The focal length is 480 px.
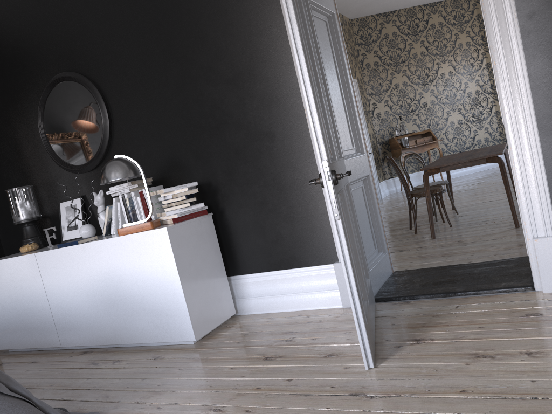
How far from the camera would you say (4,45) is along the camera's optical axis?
4664mm

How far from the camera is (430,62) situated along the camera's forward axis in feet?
35.0

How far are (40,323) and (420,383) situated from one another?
3370 mm

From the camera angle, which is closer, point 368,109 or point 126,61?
point 126,61

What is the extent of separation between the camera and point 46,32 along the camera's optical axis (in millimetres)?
4383

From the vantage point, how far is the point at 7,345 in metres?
4.46

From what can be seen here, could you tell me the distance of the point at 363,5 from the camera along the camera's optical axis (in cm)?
961

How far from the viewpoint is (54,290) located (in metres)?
4.00

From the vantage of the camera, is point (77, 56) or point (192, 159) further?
point (77, 56)

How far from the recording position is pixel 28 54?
4.54 metres

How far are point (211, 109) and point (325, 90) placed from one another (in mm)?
1006

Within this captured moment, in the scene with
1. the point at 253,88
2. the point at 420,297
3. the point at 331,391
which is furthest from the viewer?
the point at 253,88

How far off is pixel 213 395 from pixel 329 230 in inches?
57.7

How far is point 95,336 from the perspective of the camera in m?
3.89

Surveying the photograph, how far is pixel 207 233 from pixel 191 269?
1.18ft

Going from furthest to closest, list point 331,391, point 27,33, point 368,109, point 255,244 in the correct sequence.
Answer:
point 368,109, point 27,33, point 255,244, point 331,391

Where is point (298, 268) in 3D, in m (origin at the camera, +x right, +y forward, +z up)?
(0.18, 3.66, -0.40)

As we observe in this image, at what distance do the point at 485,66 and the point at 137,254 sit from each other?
10030 mm

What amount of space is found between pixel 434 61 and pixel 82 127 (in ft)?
28.4

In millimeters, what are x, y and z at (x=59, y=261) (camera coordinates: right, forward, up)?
(-1768, 3904, -364)

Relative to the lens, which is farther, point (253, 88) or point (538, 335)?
point (253, 88)

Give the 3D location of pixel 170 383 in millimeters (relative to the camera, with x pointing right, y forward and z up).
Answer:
(-633, 2873, -1000)

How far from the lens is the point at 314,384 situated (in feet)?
7.93
